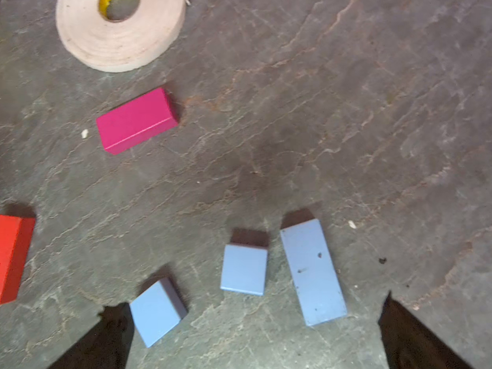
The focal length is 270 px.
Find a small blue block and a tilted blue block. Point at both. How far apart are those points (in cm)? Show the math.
Small blue block: pixel (242, 269), depth ≈ 18.4 cm
Tilted blue block: pixel (159, 312), depth ≈ 18.4 cm
Difference in the image plane ≈ 6.4 cm
Depth difference = 18.4 − 18.4 = 0.0 cm
Straight-line distance = √(difference in the image plane² + depth difference²) = √(6.4² + 0.0²) = 6.4 cm
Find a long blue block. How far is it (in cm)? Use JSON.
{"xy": [313, 271], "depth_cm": 17.9}
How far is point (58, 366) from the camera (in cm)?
6.6
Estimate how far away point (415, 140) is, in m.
0.203
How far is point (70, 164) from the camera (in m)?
0.228
